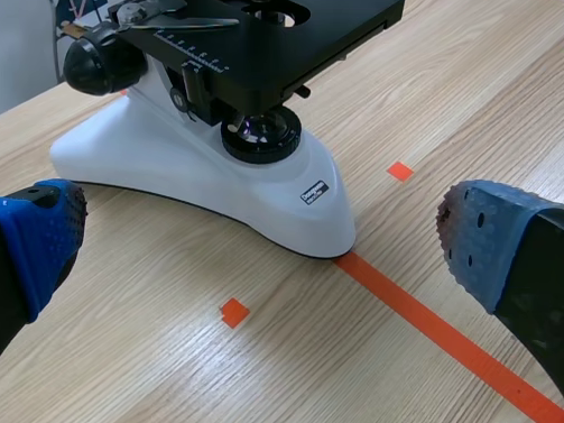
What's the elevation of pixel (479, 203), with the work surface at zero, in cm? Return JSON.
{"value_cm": 23.7}
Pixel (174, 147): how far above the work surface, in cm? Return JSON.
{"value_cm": 6.0}
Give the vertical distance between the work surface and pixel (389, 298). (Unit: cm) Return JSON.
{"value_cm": 0.0}
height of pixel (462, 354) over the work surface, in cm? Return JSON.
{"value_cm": 0.0}
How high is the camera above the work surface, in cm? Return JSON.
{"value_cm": 31.6}
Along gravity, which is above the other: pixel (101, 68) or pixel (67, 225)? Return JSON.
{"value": "pixel (67, 225)"}
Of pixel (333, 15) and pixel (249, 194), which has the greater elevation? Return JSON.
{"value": "pixel (333, 15)"}
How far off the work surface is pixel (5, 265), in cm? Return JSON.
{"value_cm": 24.5}
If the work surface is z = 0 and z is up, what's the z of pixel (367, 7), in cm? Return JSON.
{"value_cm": 18.3}
